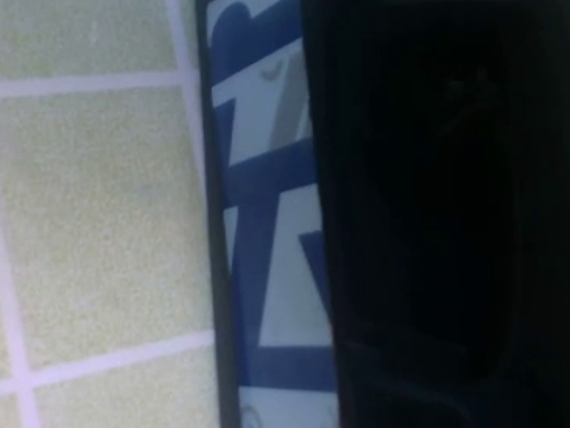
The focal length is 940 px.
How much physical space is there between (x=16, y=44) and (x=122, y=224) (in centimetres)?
3.5

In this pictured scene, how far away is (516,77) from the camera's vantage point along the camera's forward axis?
155 mm

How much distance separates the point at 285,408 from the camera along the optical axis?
0.481 feet

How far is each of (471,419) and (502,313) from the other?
0.072 ft

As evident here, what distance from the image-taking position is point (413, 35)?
14.9 centimetres

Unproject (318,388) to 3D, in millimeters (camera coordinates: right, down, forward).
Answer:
(5, 26, 138)

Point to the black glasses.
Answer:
(439,270)

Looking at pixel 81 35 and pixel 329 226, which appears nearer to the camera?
pixel 329 226

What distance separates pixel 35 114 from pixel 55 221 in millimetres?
19

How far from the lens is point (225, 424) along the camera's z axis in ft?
0.561

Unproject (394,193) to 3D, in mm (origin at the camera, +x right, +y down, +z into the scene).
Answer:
(17, -3, 150)

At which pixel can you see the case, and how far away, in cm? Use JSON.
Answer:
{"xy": [276, 350], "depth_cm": 15.0}

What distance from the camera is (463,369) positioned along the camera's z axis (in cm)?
14.6

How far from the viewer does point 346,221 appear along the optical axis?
138 mm

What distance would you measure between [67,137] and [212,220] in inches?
1.17

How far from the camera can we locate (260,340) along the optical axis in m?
0.155

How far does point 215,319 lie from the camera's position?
17.4 cm

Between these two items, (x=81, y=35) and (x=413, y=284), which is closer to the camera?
(x=413, y=284)
